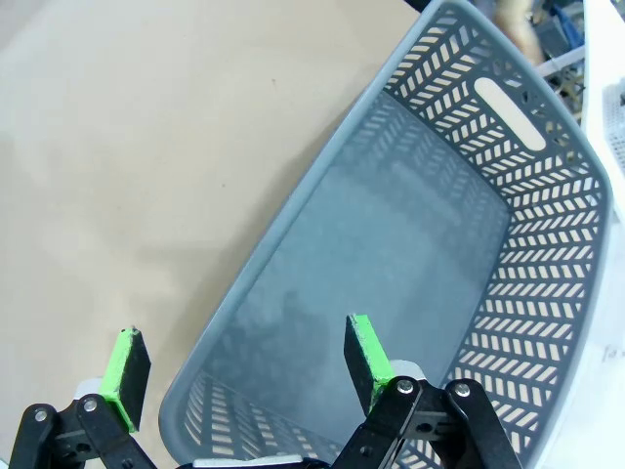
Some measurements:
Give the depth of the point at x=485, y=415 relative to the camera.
8.0 cm.
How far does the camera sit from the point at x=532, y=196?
29.5 cm.
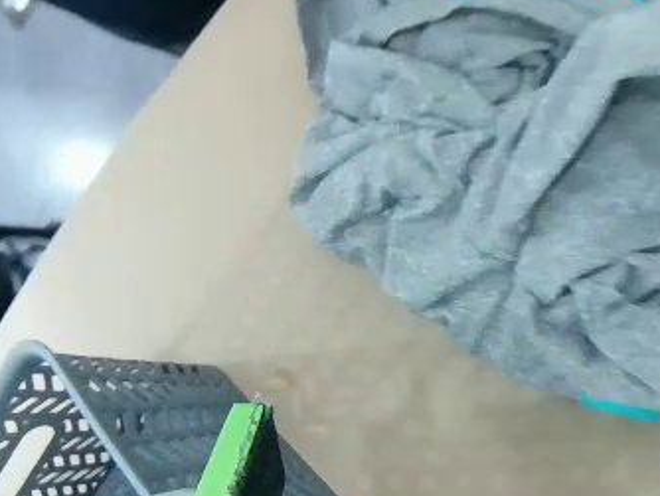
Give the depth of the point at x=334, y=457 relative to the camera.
36.0 cm.
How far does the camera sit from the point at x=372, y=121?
30.4 cm.
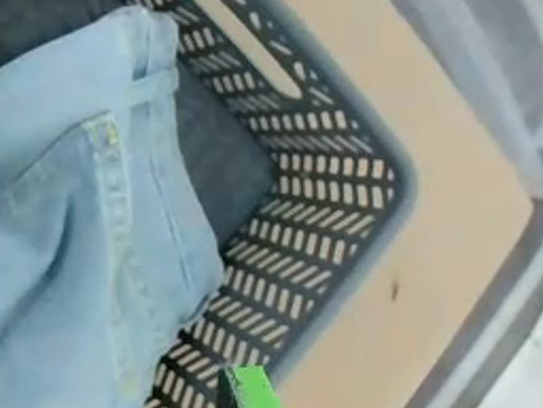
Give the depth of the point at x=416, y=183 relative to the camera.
37.8 cm.
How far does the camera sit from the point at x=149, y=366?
34.3 cm.
